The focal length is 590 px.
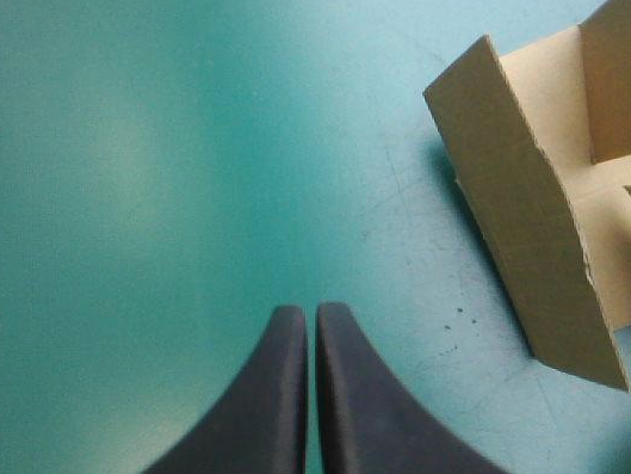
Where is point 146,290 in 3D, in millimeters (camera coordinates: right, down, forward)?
(-121, 38, 425)

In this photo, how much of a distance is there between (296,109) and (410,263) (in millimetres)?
144

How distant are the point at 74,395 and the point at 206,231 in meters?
0.143

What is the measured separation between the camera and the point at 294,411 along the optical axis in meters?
0.082

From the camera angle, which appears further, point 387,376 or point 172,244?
point 172,244

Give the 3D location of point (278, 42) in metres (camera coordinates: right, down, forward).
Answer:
(-0.029, -0.154, 0.456)

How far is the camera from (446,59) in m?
0.428

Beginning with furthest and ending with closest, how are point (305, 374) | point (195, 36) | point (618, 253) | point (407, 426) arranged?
point (195, 36)
point (618, 253)
point (305, 374)
point (407, 426)

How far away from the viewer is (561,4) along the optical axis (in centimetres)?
42.3

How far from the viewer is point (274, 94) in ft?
1.461

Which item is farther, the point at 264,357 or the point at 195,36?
the point at 195,36

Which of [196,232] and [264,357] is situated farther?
[196,232]

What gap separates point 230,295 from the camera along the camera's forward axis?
0.414 meters

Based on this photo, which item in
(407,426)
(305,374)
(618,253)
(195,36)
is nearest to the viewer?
(407,426)

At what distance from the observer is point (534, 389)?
370mm

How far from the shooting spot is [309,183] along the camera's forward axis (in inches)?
16.69

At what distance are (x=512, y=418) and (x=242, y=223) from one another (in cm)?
21.5

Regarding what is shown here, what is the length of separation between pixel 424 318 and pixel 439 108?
5.32 inches

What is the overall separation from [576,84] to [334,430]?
1.250 ft

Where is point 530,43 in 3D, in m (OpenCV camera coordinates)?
(0.152, -0.137, 0.414)

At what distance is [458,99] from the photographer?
33.7 cm

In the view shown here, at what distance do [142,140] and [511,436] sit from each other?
32.9 cm

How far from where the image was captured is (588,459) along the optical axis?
357mm
